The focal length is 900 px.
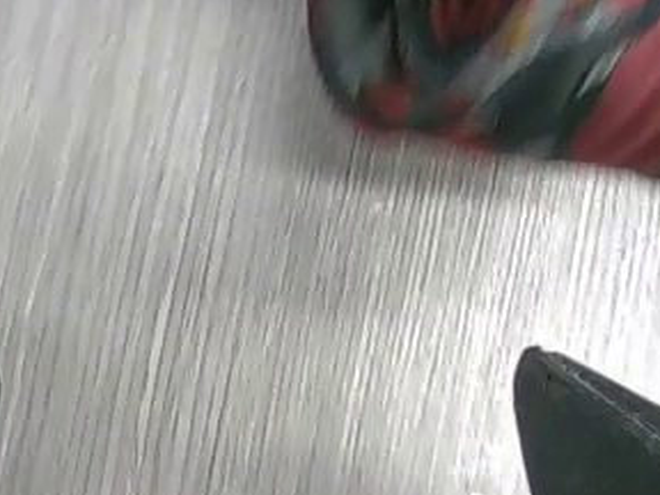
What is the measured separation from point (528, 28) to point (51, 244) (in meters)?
0.15

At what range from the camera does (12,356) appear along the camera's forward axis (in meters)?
0.23

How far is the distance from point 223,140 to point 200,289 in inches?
1.59

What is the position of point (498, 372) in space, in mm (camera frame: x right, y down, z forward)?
(43, 32, 236)

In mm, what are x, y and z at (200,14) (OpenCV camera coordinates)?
(-36, -63, 244)

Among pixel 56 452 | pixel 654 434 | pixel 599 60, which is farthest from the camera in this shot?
pixel 56 452

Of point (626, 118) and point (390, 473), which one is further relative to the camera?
point (390, 473)

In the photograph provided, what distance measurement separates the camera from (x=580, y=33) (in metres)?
0.13

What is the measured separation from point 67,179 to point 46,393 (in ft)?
0.19

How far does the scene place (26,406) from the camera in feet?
0.76

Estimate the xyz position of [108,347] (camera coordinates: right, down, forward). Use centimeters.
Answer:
(-5.9, 2.6, 23.5)

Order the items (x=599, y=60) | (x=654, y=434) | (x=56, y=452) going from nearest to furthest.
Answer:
(x=654, y=434), (x=599, y=60), (x=56, y=452)

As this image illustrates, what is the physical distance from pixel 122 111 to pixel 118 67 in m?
0.01

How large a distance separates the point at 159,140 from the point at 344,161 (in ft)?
0.16

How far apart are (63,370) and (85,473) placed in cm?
2.8

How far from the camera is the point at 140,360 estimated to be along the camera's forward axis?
23.4 centimetres

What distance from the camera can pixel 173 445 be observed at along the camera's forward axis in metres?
0.23

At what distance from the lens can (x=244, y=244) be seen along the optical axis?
0.781 ft

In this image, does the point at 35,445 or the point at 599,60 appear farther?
the point at 35,445

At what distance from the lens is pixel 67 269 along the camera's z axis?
0.24 m

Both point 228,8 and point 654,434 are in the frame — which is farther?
point 228,8

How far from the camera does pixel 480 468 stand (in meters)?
0.23

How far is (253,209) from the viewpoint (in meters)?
0.24
